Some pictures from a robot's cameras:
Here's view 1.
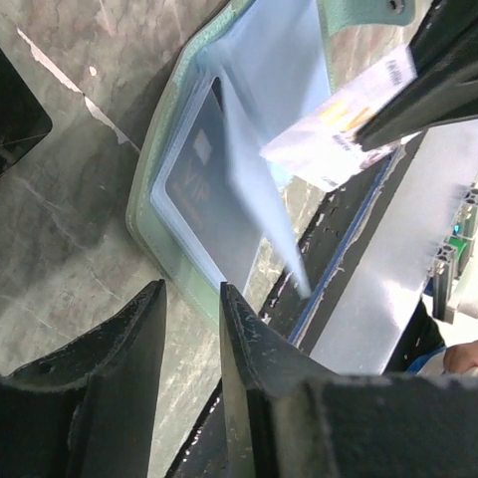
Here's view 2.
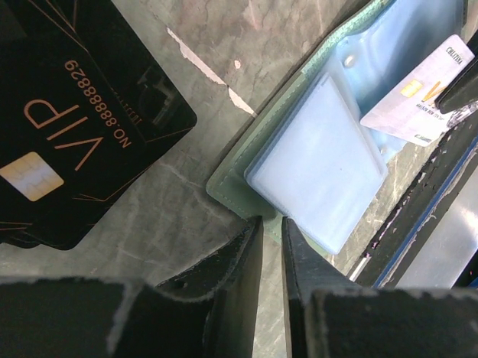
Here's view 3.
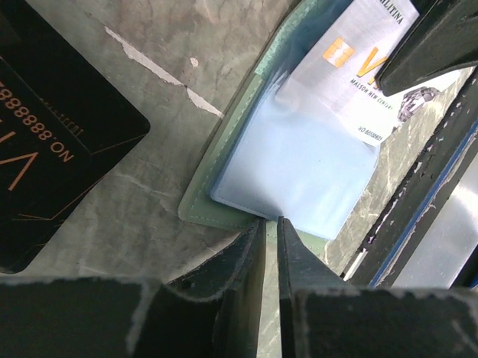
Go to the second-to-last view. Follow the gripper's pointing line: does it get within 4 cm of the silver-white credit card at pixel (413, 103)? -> no
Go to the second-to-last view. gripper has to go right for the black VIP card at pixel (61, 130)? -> no
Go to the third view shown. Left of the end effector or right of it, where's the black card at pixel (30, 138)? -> Relative to the end effector, the black card at pixel (30, 138) falls on the left.
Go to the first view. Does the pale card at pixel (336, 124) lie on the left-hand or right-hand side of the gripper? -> Relative to the end effector, the pale card at pixel (336, 124) falls on the right.
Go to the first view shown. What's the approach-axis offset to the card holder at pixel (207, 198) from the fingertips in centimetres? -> Moving straight along its axis, the tool tip reaches the level of the card holder at pixel (207, 198) after 5.8 cm.
